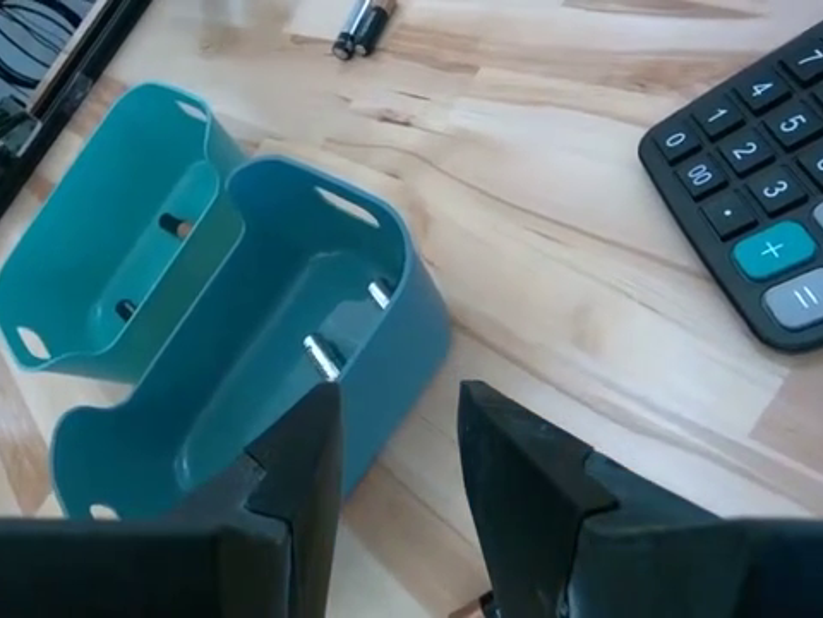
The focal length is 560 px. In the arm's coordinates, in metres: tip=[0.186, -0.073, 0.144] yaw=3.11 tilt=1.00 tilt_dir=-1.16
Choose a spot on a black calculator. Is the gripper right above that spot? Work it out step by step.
Black calculator: at (765, 157)
Spot straight below the gripper: (576, 518)
Gap right in the image: about 0.099 m
Gap up in the image: about 0.121 m
Image right, in the arm's axes = (cos(yaw), sin(yaw)) = (cos(3.11), sin(3.11)) = (-1.000, 0.032)
Image up, in the arm's axes = (-sin(yaw), cos(yaw)) = (-0.032, -1.000)
Move = gap right * image right + gap up * image up = 0.099 * (-1.000, 0.032) + 0.121 * (-0.032, -1.000) = (-0.103, -0.118) m
Target = tip + move = (0.186, -0.073) + (-0.103, -0.118) = (0.083, -0.191) m
Length of the move = sqrt((-0.103)^2 + (-0.118)^2) = 0.157 m
Lined up (within 0.02 m)? 0.157 >= 0.02, so no
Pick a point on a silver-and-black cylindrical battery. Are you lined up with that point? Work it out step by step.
Silver-and-black cylindrical battery: at (372, 26)
Spot straight below the gripper: (576, 518)
Gap right in the image: about -0.071 m
Gap up in the image: about 0.339 m
Image right, in the arm's axes = (cos(yaw), sin(yaw)) = (cos(3.11), sin(3.11)) = (-1.000, 0.032)
Image up, in the arm's axes = (-sin(yaw), cos(yaw)) = (-0.032, -1.000)
Move = gap right * image right + gap up * image up = -0.071 * (-1.000, 0.032) + 0.339 * (-0.032, -1.000) = (0.060, -0.341) m
Target = tip + move = (0.186, -0.073) + (0.060, -0.341) = (0.246, -0.414) m
Length of the move = sqrt(0.060^2 + (-0.341)^2) = 0.346 m
Lined up (within 0.02 m)? 0.346 >= 0.02, so no
